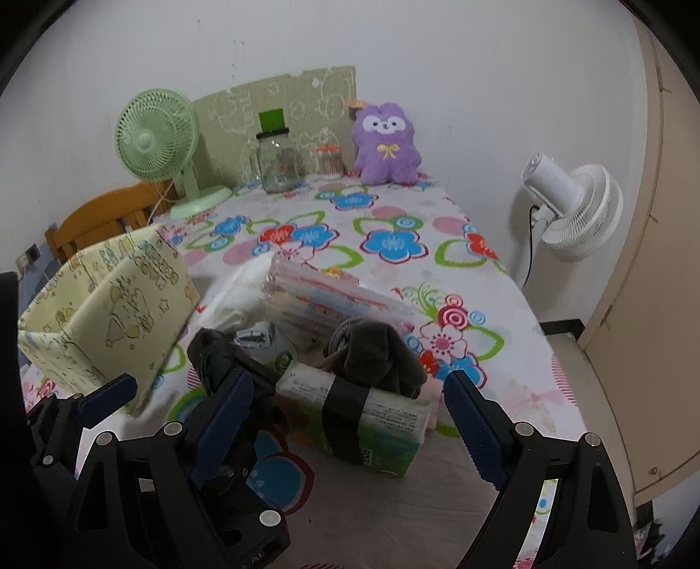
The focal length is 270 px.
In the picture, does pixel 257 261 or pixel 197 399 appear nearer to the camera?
pixel 197 399

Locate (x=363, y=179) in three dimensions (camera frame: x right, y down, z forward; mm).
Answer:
(33, -246, 513)

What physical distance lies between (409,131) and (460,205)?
27.8 centimetres

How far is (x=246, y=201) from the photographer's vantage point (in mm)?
526

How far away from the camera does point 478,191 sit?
25.30 inches

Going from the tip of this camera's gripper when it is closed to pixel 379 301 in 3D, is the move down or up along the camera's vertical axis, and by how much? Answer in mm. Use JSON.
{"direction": "up", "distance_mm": 35}

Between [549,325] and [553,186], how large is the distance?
2.679ft

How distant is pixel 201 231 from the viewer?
433mm

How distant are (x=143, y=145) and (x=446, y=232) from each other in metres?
0.586

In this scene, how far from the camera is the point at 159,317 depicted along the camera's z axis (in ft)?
0.645

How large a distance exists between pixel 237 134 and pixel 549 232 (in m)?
0.839

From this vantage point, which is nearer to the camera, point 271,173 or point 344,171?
point 271,173

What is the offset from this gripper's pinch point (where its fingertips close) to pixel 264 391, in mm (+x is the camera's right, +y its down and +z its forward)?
(-46, 13, 6)

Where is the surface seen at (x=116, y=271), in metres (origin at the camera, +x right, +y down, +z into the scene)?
(-0.178, -0.022, 0.149)

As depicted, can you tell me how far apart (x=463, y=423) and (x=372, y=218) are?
1.110 feet

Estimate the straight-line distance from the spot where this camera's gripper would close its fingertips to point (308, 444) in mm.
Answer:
57

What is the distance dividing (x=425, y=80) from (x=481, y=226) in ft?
1.461

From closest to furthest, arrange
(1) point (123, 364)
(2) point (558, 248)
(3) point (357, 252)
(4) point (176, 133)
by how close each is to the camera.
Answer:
(1) point (123, 364)
(3) point (357, 252)
(4) point (176, 133)
(2) point (558, 248)

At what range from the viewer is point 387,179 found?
0.508m

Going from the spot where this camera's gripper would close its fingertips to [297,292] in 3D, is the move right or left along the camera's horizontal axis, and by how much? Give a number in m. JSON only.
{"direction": "left", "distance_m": 0.036}

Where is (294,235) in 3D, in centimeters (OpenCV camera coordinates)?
(-7.4, -9.0, 36.5)

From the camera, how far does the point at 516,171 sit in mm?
590

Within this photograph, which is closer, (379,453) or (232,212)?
(379,453)

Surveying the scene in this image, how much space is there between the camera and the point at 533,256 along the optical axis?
22.88 inches

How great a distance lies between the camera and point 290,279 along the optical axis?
188mm

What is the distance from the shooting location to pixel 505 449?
0.203ft

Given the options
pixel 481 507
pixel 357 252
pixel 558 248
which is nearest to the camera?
pixel 481 507
